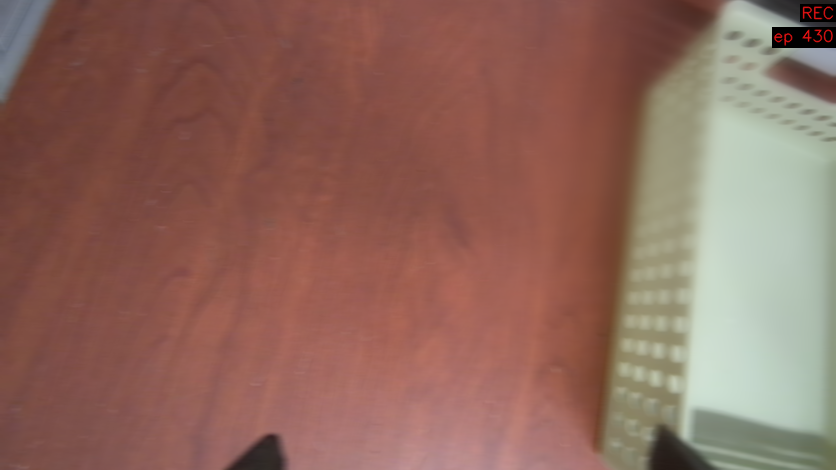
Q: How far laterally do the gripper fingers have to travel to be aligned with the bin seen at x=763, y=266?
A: 237 millimeters to the right
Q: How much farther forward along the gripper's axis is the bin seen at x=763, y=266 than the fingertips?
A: 194 millimeters
